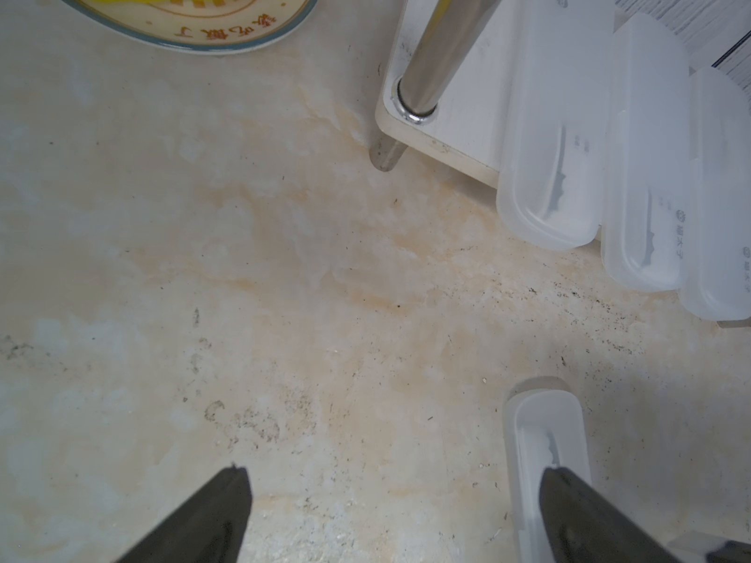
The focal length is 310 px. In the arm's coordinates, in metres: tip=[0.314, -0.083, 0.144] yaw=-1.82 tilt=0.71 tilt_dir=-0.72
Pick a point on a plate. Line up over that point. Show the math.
Plate: pixel (194, 26)
Going straight down, the gripper lands at: (317, 406)
Error right in the image ≈ -0.087 m
Error up in the image ≈ 0.233 m
Image right, in the arm's axes = (cos(yaw), sin(yaw)) = (cos(-1.82), sin(-1.82)) = (-0.247, -0.969)
Image up, in the arm's axes = (-sin(yaw), cos(yaw)) = (0.969, -0.247)
Move = error right × image right + error up × image up = -0.087 × (-0.247, -0.969) + 0.233 × (0.969, -0.247) = (0.247, 0.027) m
Target = tip + move = (0.314, -0.083) + (0.247, 0.027) = (0.561, -0.056) m
Distance to move = √(0.247² + 0.027²) = 0.248 m
Already lined up (within 0.02 m)? 0.248 ≥ 0.02, so no
